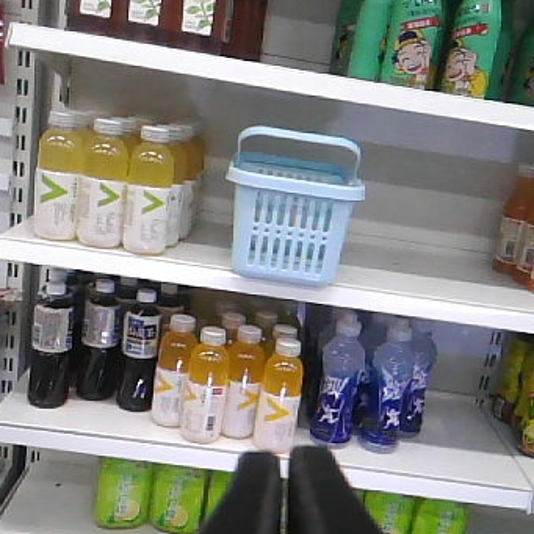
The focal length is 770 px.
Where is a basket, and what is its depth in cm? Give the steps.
Position in the image: (290, 207)
Edges: (233, 198), (351, 215)
Apparent span = √((351 − 233)² + (215 − 198)²) = 119 px
True span ≈ 14.9 cm
Distance from the camera = focal length × true span ÷ apparent span = 770 × 14.9 ÷ 119 = 96.4 cm
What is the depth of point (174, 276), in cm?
100.9
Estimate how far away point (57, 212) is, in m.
1.04
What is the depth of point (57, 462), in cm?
144.4
